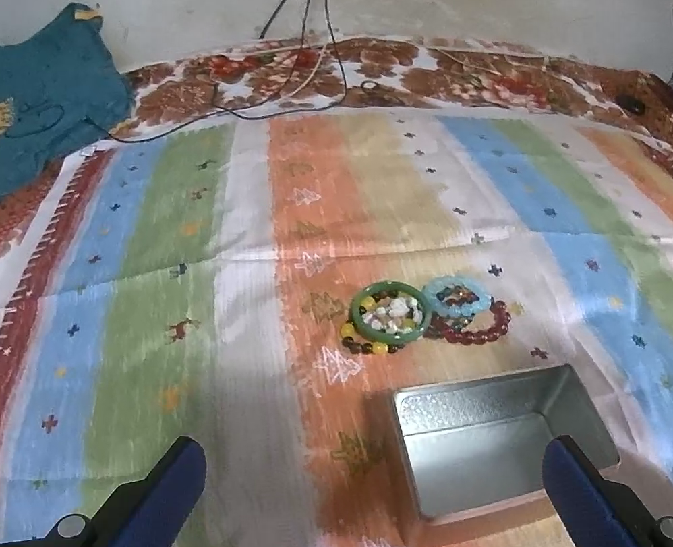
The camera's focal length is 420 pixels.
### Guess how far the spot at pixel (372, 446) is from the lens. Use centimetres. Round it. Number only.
29

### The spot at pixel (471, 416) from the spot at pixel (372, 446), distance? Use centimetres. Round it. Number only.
8

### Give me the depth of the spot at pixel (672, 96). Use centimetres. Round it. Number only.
90

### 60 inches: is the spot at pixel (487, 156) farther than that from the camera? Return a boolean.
false

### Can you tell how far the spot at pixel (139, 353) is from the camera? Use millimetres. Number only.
358

